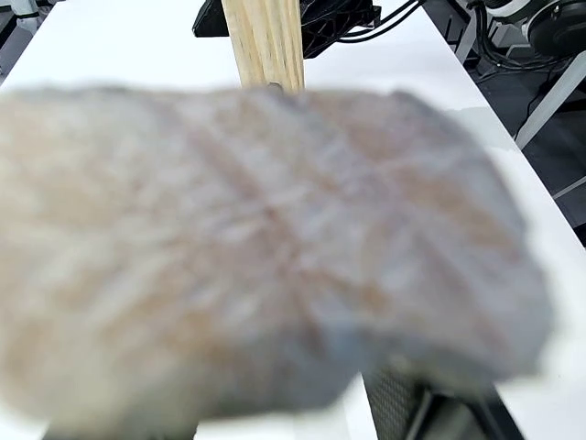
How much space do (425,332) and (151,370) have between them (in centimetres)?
6.6

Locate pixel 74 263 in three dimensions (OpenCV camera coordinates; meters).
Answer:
(-0.072, 0.008, 0.092)

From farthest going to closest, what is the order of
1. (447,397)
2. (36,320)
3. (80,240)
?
1. (80,240)
2. (36,320)
3. (447,397)

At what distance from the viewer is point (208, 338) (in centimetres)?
7.0

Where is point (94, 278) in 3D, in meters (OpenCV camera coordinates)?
(-0.060, 0.011, 0.085)

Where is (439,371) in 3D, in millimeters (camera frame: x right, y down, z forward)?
(28, 25, 54)

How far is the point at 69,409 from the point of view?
4.8 centimetres

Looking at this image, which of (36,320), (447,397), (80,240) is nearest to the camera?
(447,397)

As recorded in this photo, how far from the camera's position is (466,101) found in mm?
380

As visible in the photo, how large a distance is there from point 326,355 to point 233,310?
29 millimetres

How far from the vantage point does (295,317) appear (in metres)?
0.09

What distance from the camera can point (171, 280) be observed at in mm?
88

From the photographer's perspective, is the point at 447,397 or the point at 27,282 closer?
the point at 447,397

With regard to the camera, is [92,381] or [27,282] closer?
[92,381]

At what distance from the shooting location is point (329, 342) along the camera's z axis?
76 mm

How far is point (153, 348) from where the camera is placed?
63 mm

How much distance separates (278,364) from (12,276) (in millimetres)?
86

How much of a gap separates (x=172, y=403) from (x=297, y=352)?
0.100 feet

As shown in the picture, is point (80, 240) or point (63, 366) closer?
point (63, 366)

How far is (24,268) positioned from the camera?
89 millimetres

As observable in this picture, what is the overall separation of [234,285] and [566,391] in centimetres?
27.2

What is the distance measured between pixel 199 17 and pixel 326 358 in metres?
0.24

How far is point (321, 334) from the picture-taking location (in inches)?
3.10
